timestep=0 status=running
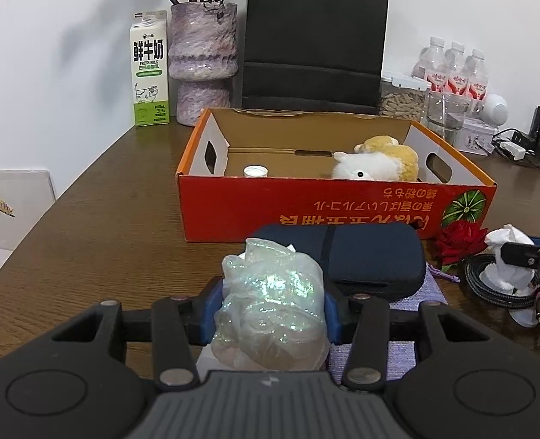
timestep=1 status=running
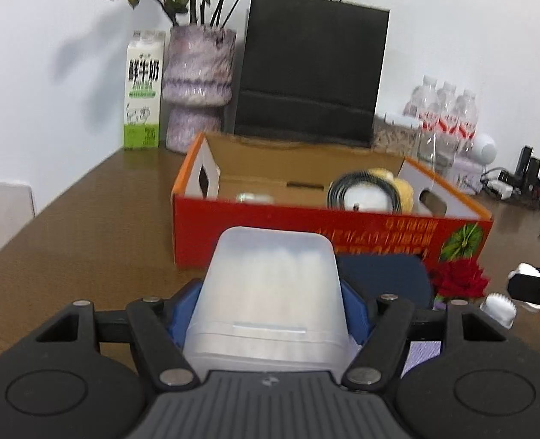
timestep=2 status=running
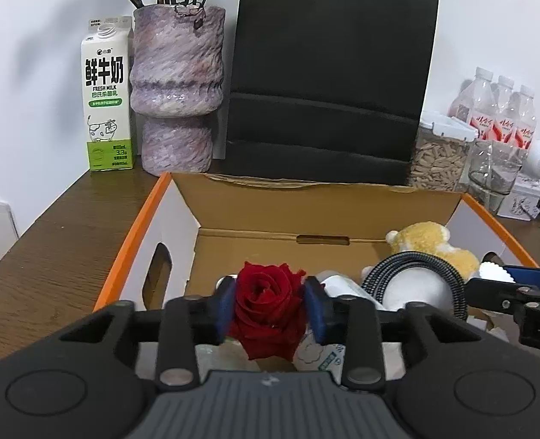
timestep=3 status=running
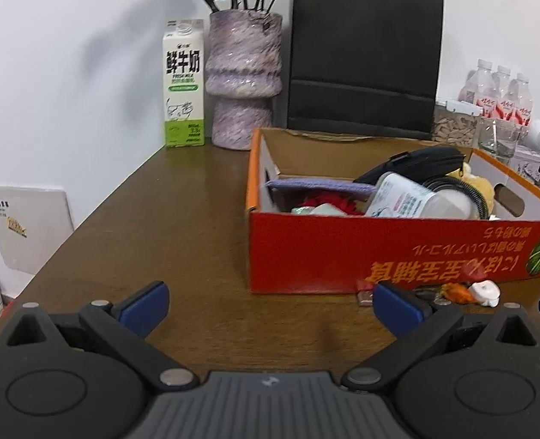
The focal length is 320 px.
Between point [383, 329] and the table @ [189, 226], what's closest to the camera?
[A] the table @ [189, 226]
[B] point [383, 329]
[B]
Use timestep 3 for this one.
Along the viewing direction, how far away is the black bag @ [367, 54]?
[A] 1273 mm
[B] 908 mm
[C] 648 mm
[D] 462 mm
[D]
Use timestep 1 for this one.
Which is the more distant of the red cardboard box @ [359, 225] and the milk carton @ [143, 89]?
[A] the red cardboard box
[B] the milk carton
[B]
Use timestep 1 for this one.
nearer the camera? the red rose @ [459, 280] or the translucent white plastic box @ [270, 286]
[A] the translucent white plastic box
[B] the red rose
[A]
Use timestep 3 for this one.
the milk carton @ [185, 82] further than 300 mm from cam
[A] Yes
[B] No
[A]
